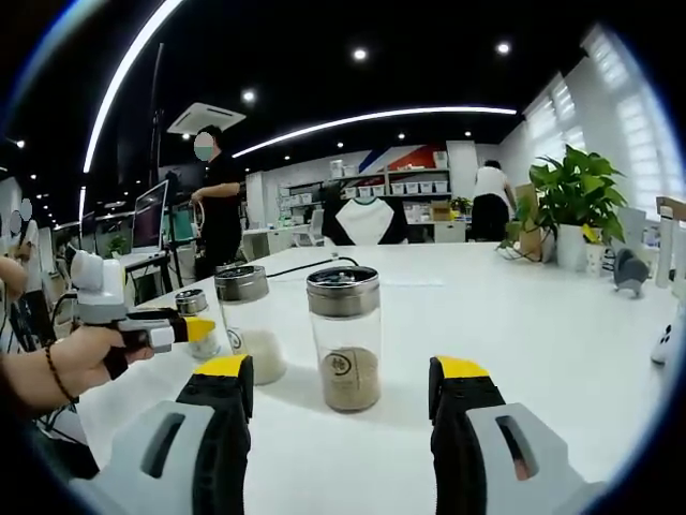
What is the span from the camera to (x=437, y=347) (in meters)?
0.246

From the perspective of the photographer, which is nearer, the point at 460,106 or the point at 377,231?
the point at 377,231

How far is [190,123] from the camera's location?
7.343 feet

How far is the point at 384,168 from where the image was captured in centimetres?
483.6

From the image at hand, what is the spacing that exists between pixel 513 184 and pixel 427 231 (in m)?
2.750

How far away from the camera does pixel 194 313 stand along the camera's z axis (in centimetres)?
23.7

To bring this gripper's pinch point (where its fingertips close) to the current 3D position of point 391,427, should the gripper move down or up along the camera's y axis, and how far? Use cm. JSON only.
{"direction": "down", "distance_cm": 8.1}

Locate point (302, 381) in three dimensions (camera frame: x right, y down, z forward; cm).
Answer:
(-4.0, 13.1, 21.1)

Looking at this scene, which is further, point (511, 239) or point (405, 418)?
point (511, 239)

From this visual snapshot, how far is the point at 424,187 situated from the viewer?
4465mm

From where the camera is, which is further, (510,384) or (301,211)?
(301,211)

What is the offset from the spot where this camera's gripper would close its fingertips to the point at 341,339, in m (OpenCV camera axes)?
(-0.011, 0.002, 0.024)

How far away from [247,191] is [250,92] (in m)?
4.084

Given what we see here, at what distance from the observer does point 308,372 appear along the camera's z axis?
226 millimetres

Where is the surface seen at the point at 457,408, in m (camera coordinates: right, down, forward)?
(0.042, 0.054, 0.060)

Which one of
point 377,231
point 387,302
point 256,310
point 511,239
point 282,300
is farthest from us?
point 377,231

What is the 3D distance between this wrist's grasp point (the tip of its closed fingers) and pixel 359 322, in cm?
2.6

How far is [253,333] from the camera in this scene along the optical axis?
0.195 meters

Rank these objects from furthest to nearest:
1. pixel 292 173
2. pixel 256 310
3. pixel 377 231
1. pixel 292 173
2. pixel 377 231
3. pixel 256 310

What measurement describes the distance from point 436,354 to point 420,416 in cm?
9.8

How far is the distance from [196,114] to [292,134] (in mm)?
2053

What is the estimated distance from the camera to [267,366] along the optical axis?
20.4 centimetres

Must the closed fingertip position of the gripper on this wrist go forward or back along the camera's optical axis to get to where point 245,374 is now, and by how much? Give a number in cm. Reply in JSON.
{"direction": "back", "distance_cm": 3.3}

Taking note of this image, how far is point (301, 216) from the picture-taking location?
19.412 ft

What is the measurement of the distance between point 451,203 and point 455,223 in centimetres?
54.6

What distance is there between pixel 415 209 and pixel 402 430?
300.0 cm

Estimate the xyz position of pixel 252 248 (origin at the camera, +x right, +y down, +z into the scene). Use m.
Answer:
(-1.558, -0.161, 3.787)
